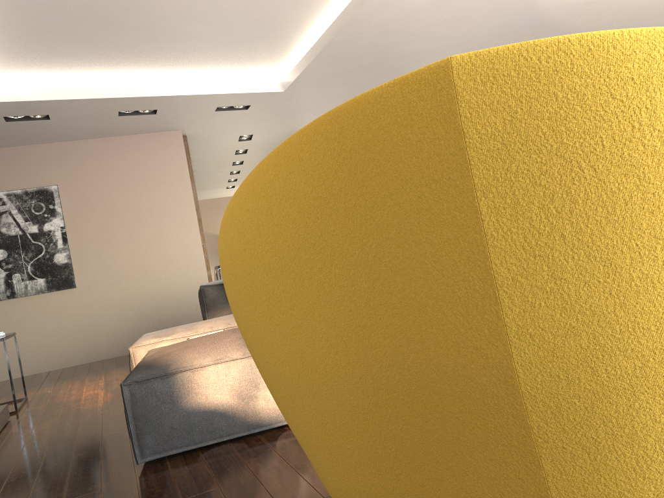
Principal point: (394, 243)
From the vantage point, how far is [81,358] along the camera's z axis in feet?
20.9

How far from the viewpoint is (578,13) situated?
16.9 ft

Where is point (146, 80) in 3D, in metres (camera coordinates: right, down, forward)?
(-2.37, -1.56, 5.47)

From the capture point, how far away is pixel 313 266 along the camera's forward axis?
3.01ft

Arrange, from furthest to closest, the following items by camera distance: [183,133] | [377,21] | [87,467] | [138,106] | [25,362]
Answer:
[183,133], [25,362], [138,106], [377,21], [87,467]

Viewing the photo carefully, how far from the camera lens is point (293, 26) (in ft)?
15.8

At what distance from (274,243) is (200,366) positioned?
177cm

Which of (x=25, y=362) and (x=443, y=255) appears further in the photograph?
(x=25, y=362)

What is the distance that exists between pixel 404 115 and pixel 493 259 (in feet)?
0.74

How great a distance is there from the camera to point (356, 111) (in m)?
0.81

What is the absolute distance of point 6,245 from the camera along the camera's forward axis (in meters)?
6.19

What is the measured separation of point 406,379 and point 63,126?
6196mm

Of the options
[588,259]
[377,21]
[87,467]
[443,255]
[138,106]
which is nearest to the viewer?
[588,259]

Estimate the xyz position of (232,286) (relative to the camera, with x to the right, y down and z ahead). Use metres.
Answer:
(-0.32, 0.09, 1.14)

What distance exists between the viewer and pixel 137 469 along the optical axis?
8.00ft

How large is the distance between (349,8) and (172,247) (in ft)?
12.4

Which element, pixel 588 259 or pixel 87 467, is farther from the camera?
pixel 87 467

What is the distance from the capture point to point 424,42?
17.1ft

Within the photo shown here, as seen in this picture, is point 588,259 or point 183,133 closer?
point 588,259

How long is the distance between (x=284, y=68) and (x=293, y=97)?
0.48m

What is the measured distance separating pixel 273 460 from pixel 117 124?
5077mm

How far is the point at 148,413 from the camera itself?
2427mm

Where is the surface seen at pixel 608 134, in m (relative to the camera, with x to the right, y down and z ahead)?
(0.26, -0.13, 0.69)
